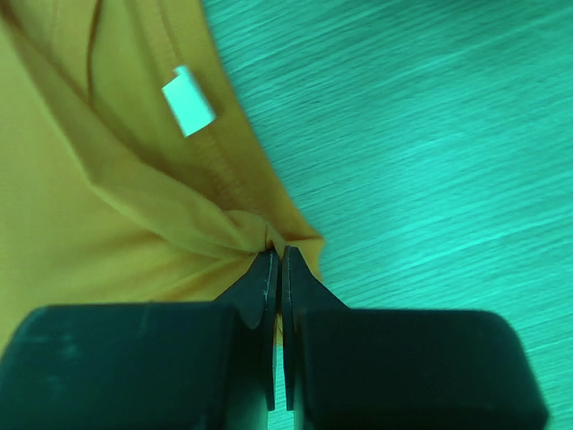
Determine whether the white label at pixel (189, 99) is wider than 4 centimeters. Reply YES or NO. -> NO
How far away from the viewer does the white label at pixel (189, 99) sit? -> 16.6 centimeters
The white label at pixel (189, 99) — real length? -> 2.7 centimeters
